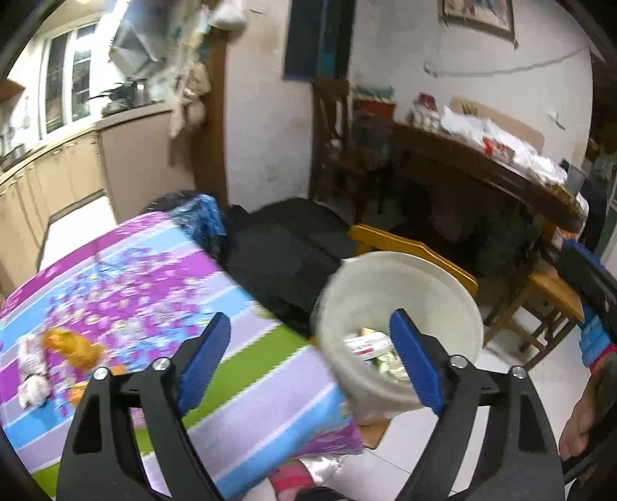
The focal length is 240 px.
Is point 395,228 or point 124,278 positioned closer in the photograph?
point 124,278

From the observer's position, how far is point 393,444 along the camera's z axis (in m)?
0.523

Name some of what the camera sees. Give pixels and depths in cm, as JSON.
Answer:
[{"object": "white bucket", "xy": [401, 292], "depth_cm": 41.7}, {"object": "flowered tablecloth", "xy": [127, 292], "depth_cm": 28.6}]

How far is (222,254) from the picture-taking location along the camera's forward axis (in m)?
1.035

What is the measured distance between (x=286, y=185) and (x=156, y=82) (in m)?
1.418

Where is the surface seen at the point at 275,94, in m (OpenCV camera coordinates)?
(-0.185, -0.838, 1.024)

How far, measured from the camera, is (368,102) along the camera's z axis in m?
1.399

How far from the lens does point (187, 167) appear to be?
3.715ft

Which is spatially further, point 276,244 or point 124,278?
point 276,244

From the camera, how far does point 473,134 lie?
688 mm

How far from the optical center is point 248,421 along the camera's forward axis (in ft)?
0.609

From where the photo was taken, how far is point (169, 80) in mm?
1036

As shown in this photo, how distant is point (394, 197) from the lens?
156.6 cm

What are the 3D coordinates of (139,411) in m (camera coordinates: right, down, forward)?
(-0.186, 0.171, 0.160)

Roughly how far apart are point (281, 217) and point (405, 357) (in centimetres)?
119.1

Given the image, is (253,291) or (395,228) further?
(395,228)

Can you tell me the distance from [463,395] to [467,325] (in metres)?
0.316

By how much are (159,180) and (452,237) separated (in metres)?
1.551
